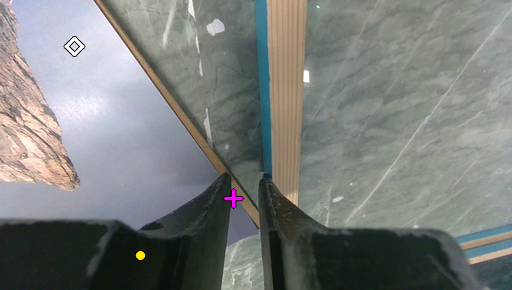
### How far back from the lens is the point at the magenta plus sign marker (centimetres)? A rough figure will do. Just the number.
16

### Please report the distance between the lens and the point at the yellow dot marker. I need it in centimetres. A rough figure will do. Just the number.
4

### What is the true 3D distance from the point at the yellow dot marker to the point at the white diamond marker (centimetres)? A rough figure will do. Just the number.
9

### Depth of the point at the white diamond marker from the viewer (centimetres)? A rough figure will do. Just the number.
9

